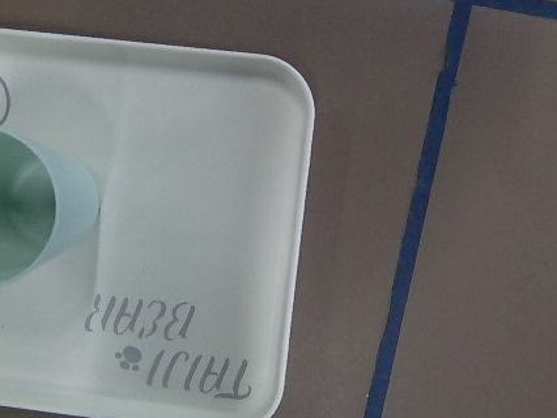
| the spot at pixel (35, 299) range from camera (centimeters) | 36.8 |
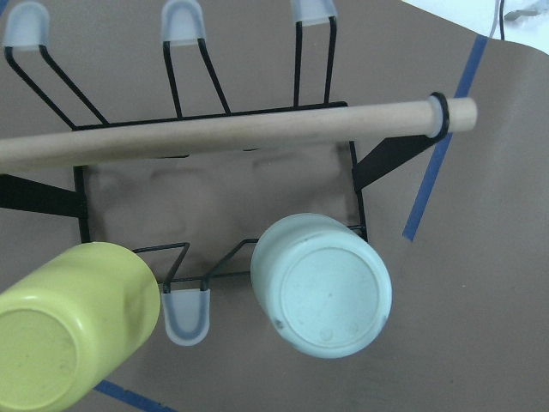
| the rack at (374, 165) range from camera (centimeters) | 26.5 |
